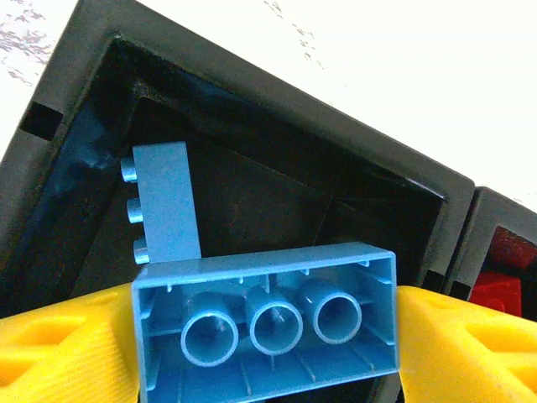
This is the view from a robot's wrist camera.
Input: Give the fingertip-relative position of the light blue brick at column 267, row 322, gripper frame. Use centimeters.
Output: Shift 0.1 centimeters left, 0.1 centimeters down and 0.7 centimeters back.
